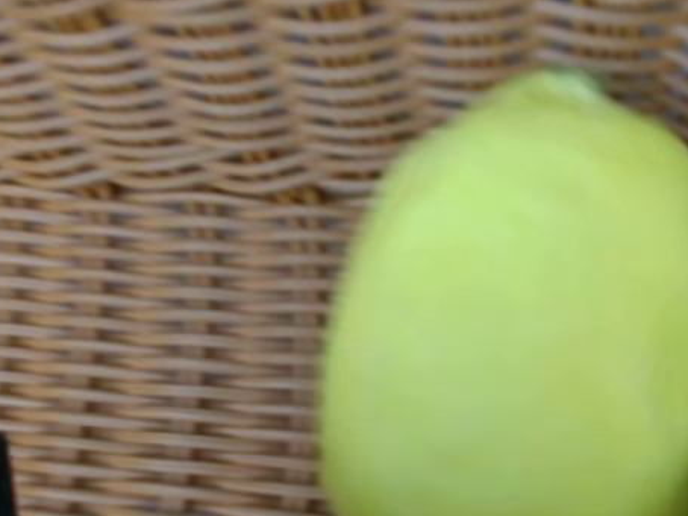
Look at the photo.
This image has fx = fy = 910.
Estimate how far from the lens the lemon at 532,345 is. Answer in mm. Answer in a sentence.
The lemon at 532,345 appears at a camera distance of 118 mm.
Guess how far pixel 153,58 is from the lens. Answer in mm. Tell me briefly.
By my estimate, pixel 153,58 is 167 mm from the camera.
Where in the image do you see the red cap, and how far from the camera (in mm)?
The camera can't see the red cap from here.
